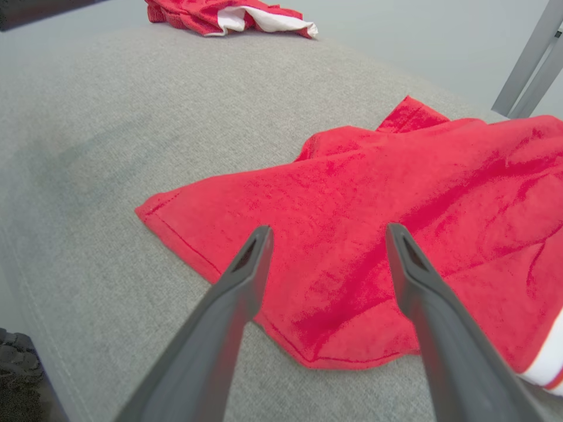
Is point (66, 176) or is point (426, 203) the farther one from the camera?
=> Point (66, 176)
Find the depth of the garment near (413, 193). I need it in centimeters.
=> 17.7 cm
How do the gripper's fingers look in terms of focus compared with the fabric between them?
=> blurrier than the fabric
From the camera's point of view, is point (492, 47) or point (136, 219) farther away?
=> Point (492, 47)
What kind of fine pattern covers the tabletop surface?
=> small speckles
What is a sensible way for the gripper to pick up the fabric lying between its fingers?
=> pinch an edge or fold and lift gently
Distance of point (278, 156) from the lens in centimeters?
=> 24.9 cm
